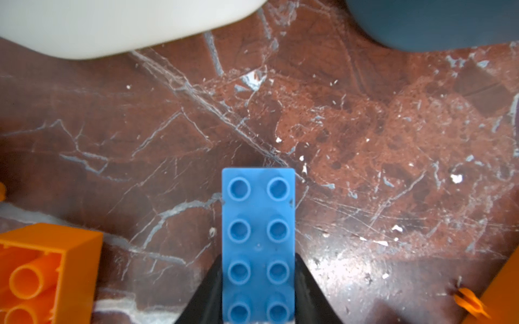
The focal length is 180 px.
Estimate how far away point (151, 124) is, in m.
0.096
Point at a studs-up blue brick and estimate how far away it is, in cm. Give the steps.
Pixel: (258, 191)
Opposite edges: (222, 246), (294, 246)
Span in the image = 294 - 222 = 72 px
Physical span ~ 3.1 cm
Depth = focal length * physical span / span in the image = 180 * 3.1 / 72 = 7.8 cm
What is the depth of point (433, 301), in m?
0.102
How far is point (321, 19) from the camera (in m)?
0.098
